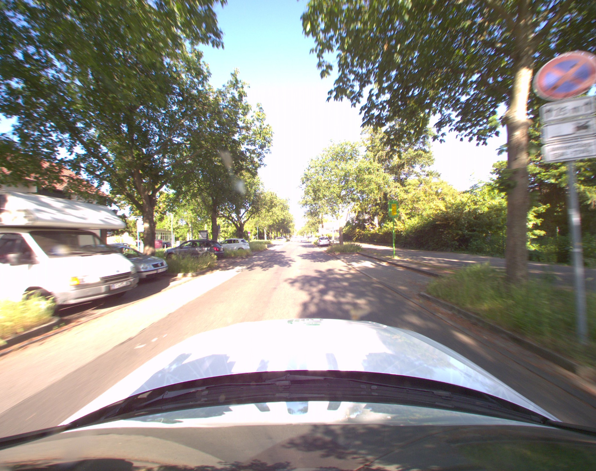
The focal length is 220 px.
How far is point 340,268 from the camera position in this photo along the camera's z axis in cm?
1080

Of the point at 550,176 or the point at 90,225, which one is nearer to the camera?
the point at 90,225

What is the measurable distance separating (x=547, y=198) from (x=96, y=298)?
940 inches

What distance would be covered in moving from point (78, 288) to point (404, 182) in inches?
1062

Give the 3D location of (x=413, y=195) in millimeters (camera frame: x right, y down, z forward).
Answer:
(10412, -3552, 20853)

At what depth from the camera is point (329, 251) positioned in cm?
2065

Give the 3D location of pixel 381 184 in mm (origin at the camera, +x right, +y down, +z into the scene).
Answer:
(7456, -4659, 21032)

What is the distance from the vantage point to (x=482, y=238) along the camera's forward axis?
13.4 meters

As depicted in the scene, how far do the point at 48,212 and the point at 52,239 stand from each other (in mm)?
1650

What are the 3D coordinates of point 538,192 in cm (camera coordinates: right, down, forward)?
(1848, -319, 1743)

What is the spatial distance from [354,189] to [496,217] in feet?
35.5

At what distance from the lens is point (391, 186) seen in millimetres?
23348

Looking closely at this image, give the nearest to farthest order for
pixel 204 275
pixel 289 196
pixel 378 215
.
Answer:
pixel 204 275 → pixel 378 215 → pixel 289 196

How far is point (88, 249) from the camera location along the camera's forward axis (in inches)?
222

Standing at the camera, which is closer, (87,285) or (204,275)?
(87,285)

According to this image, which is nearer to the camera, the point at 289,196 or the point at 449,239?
the point at 449,239

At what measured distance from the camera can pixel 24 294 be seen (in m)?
4.50

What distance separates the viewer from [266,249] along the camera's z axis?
28.2m

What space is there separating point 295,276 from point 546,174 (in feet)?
54.9

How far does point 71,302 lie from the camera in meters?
4.66

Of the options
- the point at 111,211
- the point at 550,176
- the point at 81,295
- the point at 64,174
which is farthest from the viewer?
the point at 550,176

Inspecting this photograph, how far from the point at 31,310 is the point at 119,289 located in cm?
156

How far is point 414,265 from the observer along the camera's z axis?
9.50m
